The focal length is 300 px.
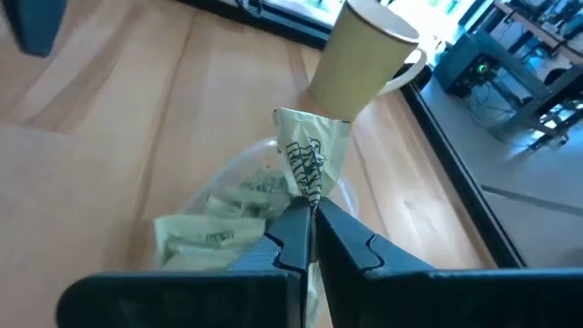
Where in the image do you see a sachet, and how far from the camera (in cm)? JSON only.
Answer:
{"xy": [310, 158], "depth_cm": 11.2}

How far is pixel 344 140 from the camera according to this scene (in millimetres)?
123

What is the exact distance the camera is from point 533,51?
280.5cm

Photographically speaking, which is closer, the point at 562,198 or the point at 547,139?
the point at 562,198

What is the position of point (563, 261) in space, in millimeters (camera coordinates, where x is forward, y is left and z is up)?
(1815, -1685, -610)

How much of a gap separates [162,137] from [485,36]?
3532 mm

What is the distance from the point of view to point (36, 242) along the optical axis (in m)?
0.167

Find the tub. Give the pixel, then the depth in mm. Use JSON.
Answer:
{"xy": [229, 195], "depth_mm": 182}

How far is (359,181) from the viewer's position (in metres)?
0.312

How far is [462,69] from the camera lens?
9.453 feet

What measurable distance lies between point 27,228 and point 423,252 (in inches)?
11.87

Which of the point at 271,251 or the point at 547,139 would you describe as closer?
the point at 271,251

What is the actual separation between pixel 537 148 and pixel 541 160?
0.216 m

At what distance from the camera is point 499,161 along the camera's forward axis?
95.47 inches

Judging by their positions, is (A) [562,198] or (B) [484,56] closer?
(A) [562,198]

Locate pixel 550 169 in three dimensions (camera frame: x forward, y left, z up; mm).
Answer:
(2687, -2382, -66)

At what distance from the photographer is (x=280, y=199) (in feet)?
0.623

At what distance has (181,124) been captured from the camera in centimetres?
26.8

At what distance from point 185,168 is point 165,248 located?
102 mm
